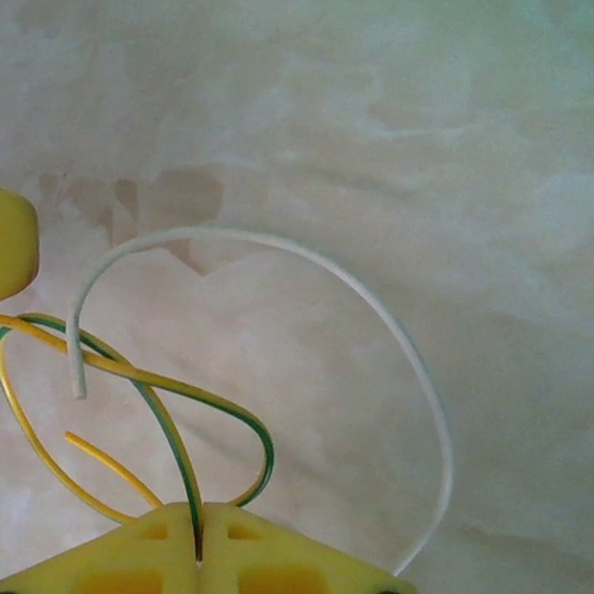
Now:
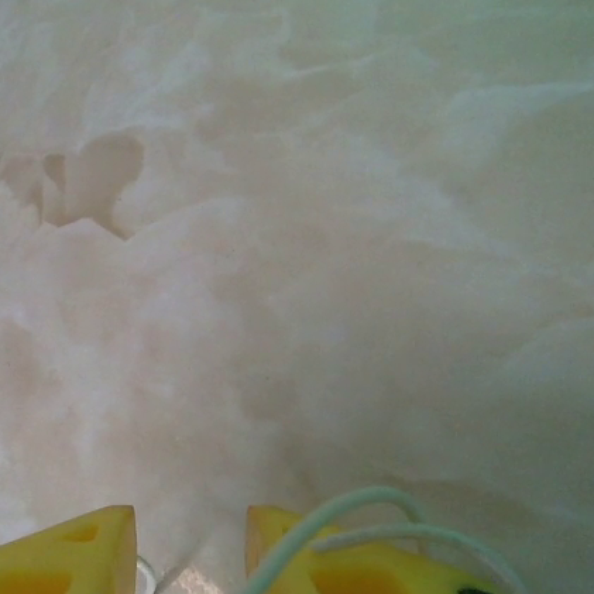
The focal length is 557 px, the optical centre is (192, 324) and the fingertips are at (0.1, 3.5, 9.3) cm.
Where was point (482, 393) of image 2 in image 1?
[565, 462]
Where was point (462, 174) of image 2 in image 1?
[553, 254]
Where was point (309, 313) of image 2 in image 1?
[395, 369]
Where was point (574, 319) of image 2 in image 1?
out of view
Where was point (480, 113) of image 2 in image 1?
[574, 198]
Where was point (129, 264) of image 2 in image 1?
[207, 299]
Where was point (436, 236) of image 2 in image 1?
[524, 310]
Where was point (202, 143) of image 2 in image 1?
[286, 189]
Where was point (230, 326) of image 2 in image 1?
[314, 373]
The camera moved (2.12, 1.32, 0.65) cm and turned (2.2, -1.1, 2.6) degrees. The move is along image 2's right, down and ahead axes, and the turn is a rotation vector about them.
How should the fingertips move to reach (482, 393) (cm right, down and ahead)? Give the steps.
In image 1: (565, 462)
Lens distortion: small
Corrected for the turn = (565, 462) rotated by (-2.2, 1.1, -2.6) degrees = (591, 469)
Parallax in x = 591 - 482 = 109 px
Pixels from centre = 591 - 192 = 399 px
Depth = (focal length · move right - pixels from centre · move ahead) / parallax = (557 · 2.12 - 399 · 0.65) / 109 = (1180.84 - 259.35) / 109 = 921.49 / 109 = 8.5 cm
Right of the camera = (x - centre x) · depth / focal length = (482 - 192) · 8.5 / 557 = 4.4 cm
Down from the camera = (y - centre y) · depth / focal length = (393 - 324) · 8.5 / 557 = 1.1 cm
Offset = (right, down, depth) - fingertips = (4.4, 1.1, 8.5) - (0.1, 3.5, 9.3) = (4.3, -2.4, -0.8) cm
If I closed now, would that point be between the fingertips? no
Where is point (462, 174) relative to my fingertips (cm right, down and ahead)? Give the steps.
In image 1: (553, 254)
Lens distortion: small
Corrected for the turn = (553, 254) rotated by (-2.2, 1.1, -2.6) degrees = (564, 258)
Parallax in x = 564 - 462 = 102 px
Pixels from centre = 564 - 192 = 372 px
Depth = (focal length · move right - pixels from centre · move ahead) / parallax = (557 · 2.12 - 372 · 0.65) / 102 = (1180.84 - 241.8) / 102 = 939.04 / 102 = 9.2 cm
Right of the camera = (x - centre x) · depth / focal length = (462 - 192) · 9.2 / 557 = 4.5 cm
Down from the camera = (y - centre y) · depth / focal length = (174 - 324) · 9.2 / 557 = -2.5 cm
Offset = (right, down, depth) - fingertips = (4.5, -2.5, 9.2) - (0.1, 3.5, 9.3) = (4.4, -6.0, -0.1) cm
If I closed now, would that point be between the fingertips? no
